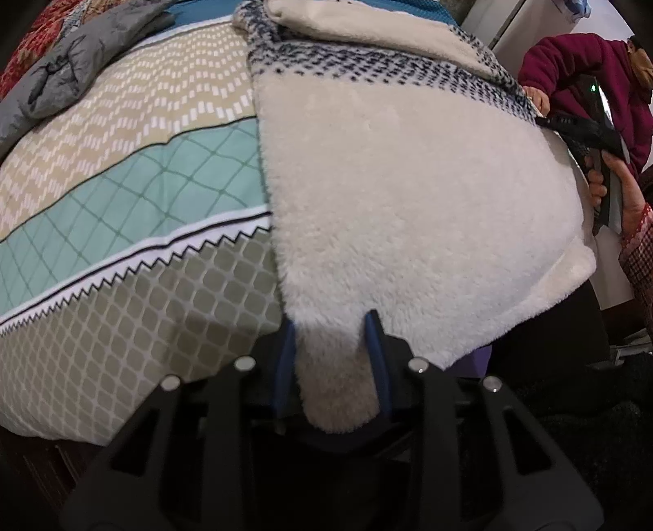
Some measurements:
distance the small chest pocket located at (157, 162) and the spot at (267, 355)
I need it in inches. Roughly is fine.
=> not found
Point to the bed.
=> (123, 327)
Say the depth of the spot at (198, 223). I need it in inches. Roughly is fine.
=> 5
How far is the spot at (355, 419) from where the picture was taken, in inches? Roughly is fine.
=> 4
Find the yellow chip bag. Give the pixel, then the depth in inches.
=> not in this picture
